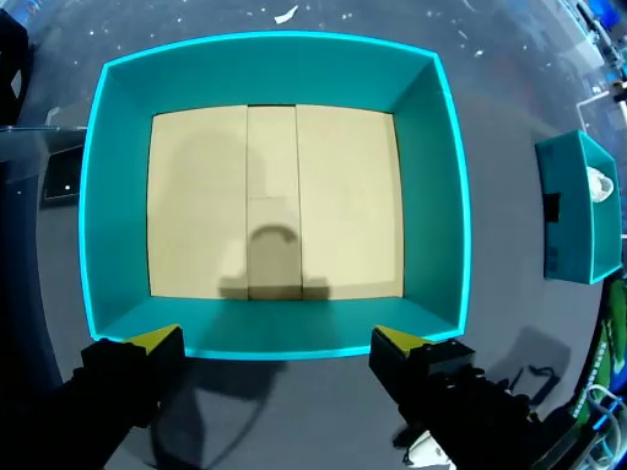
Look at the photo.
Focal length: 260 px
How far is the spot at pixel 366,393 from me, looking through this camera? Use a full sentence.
The spot at pixel 366,393 has a depth from the camera of 351mm.
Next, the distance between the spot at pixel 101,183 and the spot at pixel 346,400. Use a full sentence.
The actual distance between the spot at pixel 101,183 and the spot at pixel 346,400 is close to 443mm.
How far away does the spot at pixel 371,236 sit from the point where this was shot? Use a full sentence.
The distance from the camera to the spot at pixel 371,236 is 344mm.
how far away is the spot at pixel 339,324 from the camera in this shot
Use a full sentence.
The spot at pixel 339,324 is at a depth of 254mm.
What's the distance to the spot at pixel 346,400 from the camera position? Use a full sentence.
The range from the camera to the spot at pixel 346,400 is 347mm.
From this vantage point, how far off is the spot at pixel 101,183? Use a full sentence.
The spot at pixel 101,183 has a depth from the camera of 199mm.
